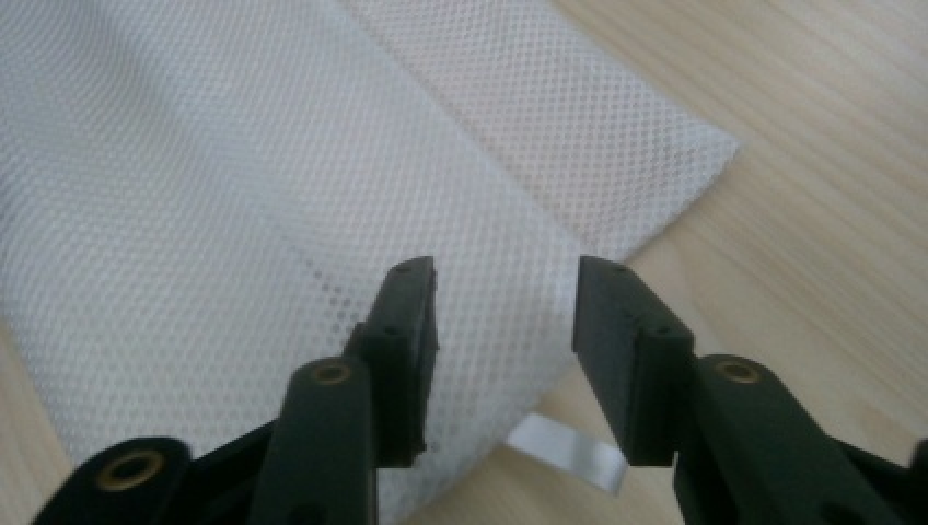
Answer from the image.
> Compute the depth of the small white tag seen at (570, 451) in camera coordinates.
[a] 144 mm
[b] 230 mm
a
